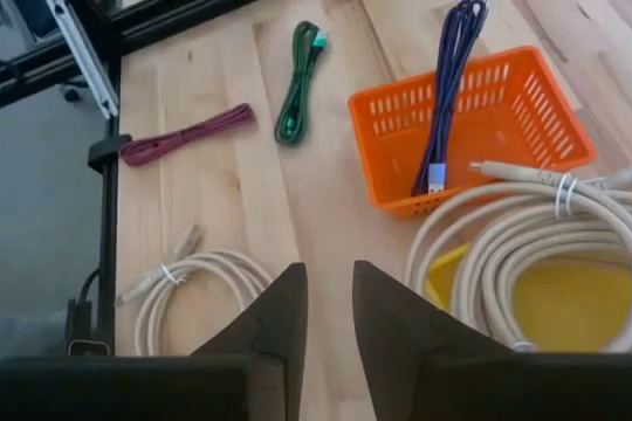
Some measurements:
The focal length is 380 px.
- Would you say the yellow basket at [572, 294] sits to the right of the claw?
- Yep
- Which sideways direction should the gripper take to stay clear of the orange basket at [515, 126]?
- Left
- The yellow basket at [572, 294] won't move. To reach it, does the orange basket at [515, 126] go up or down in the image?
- Down
